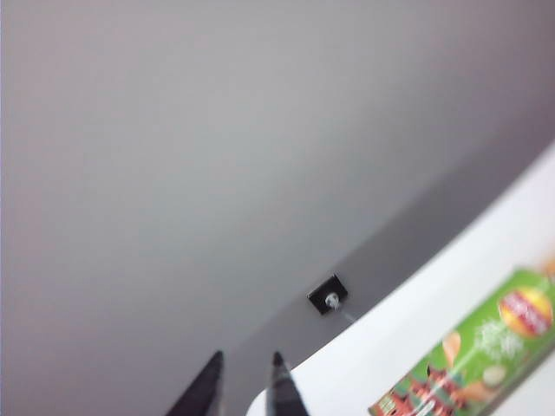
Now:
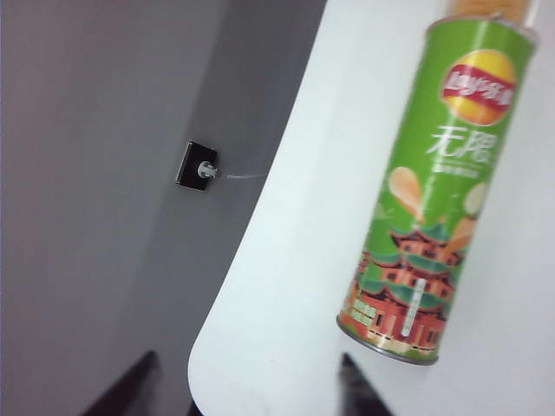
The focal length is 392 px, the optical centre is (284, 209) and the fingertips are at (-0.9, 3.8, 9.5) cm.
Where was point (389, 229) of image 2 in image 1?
[429, 362]
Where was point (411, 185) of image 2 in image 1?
[455, 343]
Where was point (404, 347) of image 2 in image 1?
out of view
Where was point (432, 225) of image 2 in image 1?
[456, 372]
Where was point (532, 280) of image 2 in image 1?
out of view
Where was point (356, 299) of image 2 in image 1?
[387, 396]
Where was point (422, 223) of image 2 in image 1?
[451, 368]
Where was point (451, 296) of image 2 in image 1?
out of view
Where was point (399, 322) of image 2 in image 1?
out of view
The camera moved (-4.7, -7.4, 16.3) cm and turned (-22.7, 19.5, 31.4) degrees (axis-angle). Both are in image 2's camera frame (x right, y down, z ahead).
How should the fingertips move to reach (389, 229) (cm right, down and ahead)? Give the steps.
Match in image 1: (429, 362)
Lens distortion: small
Without the rotation = (429, 362) rotated by (22.7, -19.5, -31.4) degrees = (303, 149)
Disparity in x = 303 − 389 = -86 px
Pixels from centre = 303 − 284 = 19 px
Depth = (focal length × move right − pixels from centre × move ahead) / disparity = (392 × (-4.7) − 19 × 16.3) / (-86) = (-1842.4 − 309.7) / (-86) = -2152.1 / (-86) = 25.0 cm
Right of the camera = (x − centre x) × depth / focal length = (389 − 284) × 25.0 / 392 = 6.7 cm
Down from the camera = (y − centre y) × depth / focal length = (229 − 209) × 25.0 / 392 = 1.3 cm
Offset = (right, down, depth) − fingertips = (6.7, 1.3, 25.0) − (-0.9, 3.8, 9.5) = (7.6, -2.5, 15.5) cm
Between the fingers? no
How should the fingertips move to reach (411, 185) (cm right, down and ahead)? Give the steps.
Match in image 1: (455, 343)
Lens distortion: small
Without the rotation = (455, 343) rotated by (22.7, -19.5, -31.4) degrees = (314, 122)
Disparity in x = 314 − 411 = -97 px
Pixels from centre = 314 − 284 = 30 px
Depth = (focal length × move right − pixels from centre × move ahead) / disparity = (392 × (-4.7) − 30 × 16.3) / (-97) = (-1842.4 − 489) / (-97) = -2331.4 / (-97) = 24.0 cm
Right of the camera = (x − centre x) × depth / focal length = (411 − 284) × 24.0 / 392 = 7.8 cm
Down from the camera = (y − centre y) × depth / focal length = (185 − 209) × 24.0 / 392 = -1.5 cm
Offset = (right, down, depth) − fingertips = (7.8, -1.5, 24.0) − (-0.9, 3.8, 9.5) = (8.7, -5.3, 14.5) cm
Between the fingers? no
